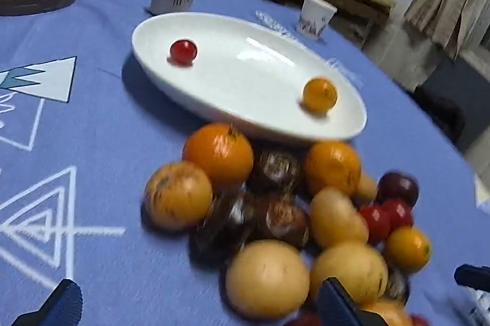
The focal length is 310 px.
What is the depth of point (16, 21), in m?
0.328
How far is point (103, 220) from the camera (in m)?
0.171
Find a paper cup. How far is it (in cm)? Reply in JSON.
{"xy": [315, 15], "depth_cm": 51.7}
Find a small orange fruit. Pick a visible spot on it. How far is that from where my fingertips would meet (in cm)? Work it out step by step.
Where the fingertips would meet: at (199, 276), depth ~ 13.1 cm
Small orange fruit: at (220, 150), depth ~ 18.5 cm
Ahead = object depth - fingertip depth = 18.5 - 13.1 = 5.4 cm
Right of the fingertips ~ 1.2 cm
Down from the fingertips ~ -6.3 cm
Straight-line distance = sqrt(ahead**2 + right**2 + down**2) = sqrt(5.4**2 + 1.2**2 + (-6.3)**2) = 8.4 cm
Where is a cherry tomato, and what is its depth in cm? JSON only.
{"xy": [183, 50], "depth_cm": 28.4}
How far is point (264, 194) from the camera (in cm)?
20.1
